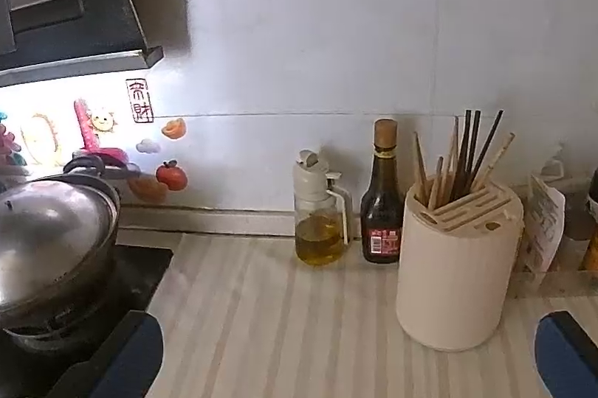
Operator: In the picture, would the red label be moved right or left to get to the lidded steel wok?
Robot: left
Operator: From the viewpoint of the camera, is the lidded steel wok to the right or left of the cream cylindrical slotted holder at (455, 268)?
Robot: left
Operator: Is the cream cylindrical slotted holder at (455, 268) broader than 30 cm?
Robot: no
